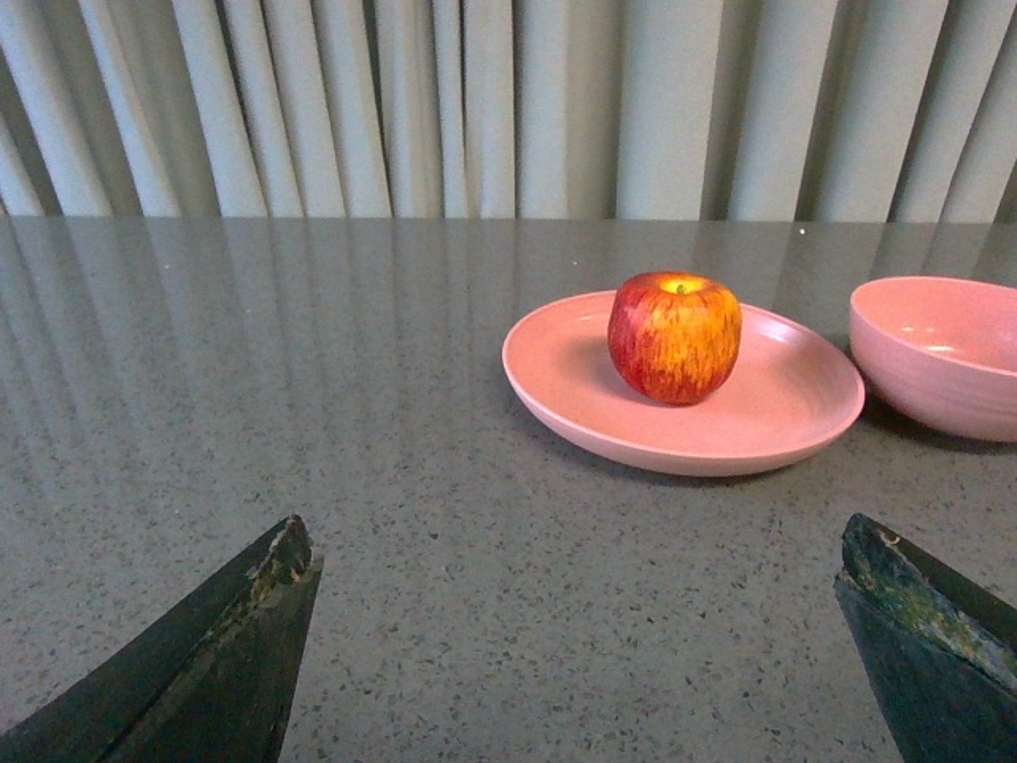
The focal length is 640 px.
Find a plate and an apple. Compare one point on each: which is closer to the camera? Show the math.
Plate: at (588, 399), depth ≈ 35.8 cm
Apple: at (674, 334), depth ≈ 31.8 cm
Depths: 31.8 < 35.8
Answer: apple
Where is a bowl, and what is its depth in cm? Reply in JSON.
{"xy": [938, 372], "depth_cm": 29.7}
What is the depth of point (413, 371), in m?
0.397
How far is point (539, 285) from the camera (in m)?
0.538
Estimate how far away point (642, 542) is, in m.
0.264
